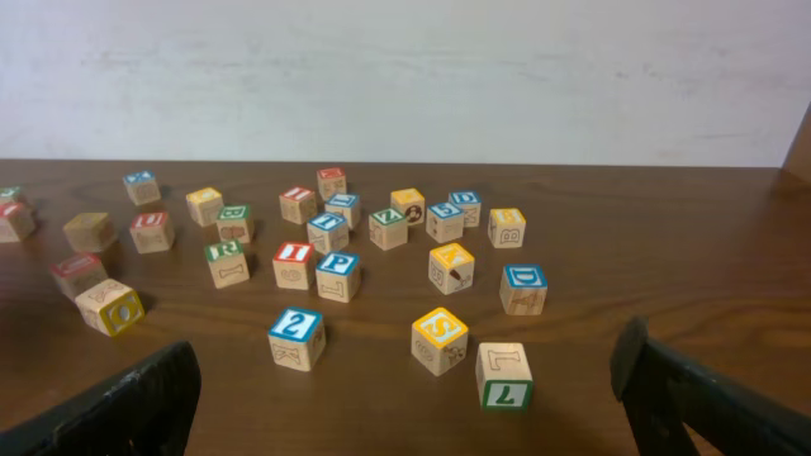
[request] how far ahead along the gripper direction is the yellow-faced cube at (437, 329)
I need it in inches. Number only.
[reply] 6.1
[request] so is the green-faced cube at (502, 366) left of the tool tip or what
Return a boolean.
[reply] False
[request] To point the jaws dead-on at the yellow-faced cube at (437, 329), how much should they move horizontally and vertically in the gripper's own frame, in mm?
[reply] 24 right; 110 down
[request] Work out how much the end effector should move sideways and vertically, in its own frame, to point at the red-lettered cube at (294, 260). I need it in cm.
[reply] 9.3 left; 10.2 down
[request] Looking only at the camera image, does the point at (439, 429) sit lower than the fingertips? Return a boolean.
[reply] True
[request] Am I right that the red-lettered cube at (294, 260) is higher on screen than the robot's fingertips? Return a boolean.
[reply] True
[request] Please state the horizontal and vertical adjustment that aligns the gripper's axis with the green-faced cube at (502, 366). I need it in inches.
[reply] 2.5 right; 4.6 down
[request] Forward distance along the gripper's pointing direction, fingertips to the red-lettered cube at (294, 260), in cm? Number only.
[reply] 23.6
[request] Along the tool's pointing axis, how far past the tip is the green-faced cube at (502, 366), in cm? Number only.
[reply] 12.7
